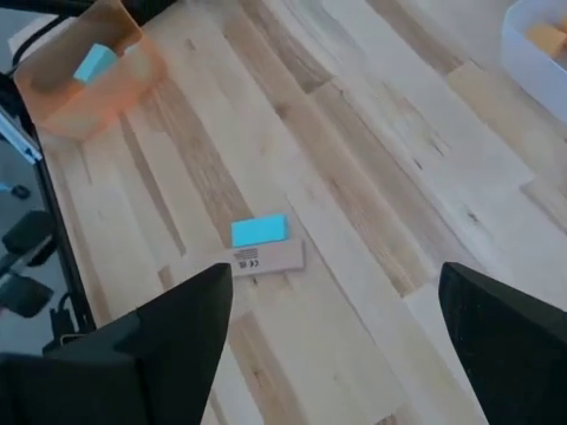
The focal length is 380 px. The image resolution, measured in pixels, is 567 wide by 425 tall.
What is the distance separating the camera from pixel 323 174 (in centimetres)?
43.7

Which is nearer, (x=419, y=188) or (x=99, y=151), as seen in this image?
(x=419, y=188)

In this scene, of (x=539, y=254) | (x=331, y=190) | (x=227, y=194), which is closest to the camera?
(x=539, y=254)

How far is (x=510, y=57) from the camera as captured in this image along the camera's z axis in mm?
377

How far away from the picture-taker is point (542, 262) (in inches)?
13.25

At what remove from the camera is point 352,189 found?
41.9 cm

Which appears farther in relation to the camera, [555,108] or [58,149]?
[58,149]

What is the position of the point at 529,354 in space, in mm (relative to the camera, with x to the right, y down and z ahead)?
(46, 26, 68)

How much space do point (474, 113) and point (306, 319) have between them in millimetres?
281

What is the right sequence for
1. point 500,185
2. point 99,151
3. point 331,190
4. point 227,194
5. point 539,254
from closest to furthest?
point 539,254 < point 500,185 < point 331,190 < point 227,194 < point 99,151

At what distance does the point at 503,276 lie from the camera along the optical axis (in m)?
0.343

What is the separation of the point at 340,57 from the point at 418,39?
0.311 ft

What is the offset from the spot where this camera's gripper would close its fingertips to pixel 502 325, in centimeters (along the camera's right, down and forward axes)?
(3.0, 0.4, -3.2)

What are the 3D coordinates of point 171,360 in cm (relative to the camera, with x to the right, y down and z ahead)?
(-2.0, 2.7, 7.0)

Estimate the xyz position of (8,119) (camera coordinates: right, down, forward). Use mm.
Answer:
(-401, -135, 575)

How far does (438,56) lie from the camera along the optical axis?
0.436m

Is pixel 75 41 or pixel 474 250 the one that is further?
pixel 75 41

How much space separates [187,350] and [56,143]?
62.9 cm

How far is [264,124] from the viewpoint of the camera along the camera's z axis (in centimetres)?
48.6

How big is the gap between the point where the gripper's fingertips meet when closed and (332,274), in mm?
294

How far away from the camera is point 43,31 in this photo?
63.0cm

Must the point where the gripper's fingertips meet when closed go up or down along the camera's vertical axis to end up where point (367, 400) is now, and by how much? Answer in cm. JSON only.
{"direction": "down", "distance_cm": 15.4}

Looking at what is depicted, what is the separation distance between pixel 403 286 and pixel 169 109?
1.291ft

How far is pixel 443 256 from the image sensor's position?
1.202 feet

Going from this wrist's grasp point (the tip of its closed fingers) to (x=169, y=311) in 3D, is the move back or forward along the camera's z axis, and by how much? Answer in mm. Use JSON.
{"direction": "back", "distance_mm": 33}

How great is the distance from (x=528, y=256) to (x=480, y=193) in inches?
2.93

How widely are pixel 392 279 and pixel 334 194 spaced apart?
112 millimetres
